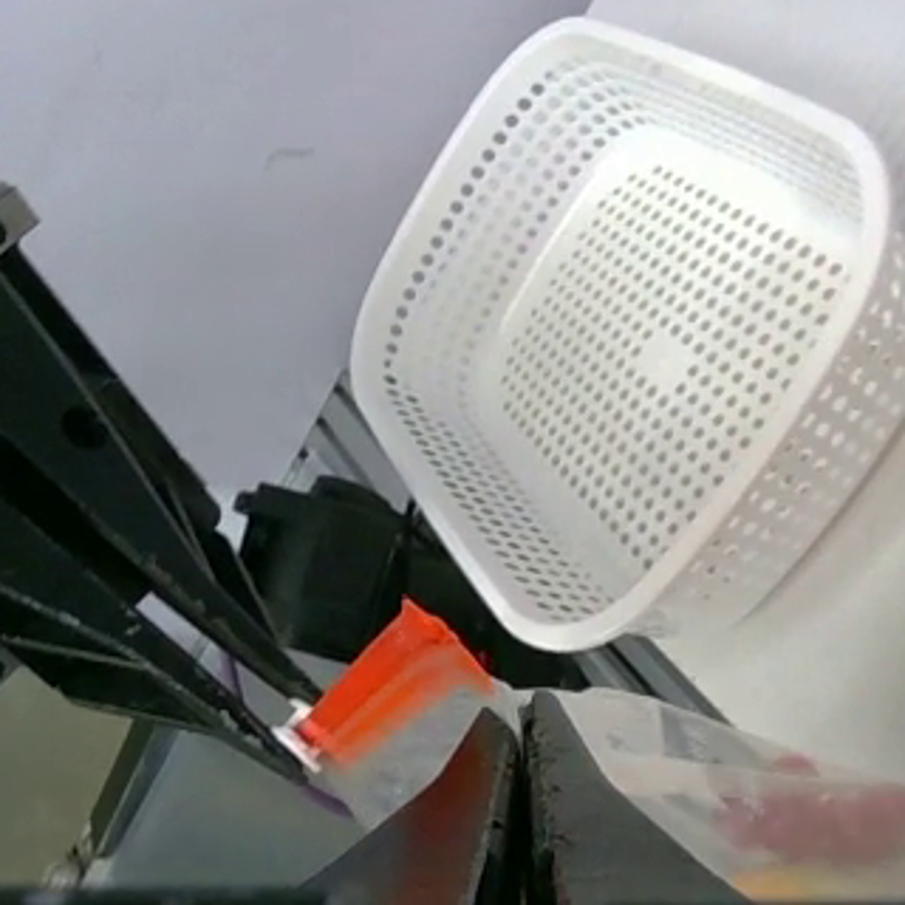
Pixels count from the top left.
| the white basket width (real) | 24.3 cm |
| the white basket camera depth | 59.5 cm |
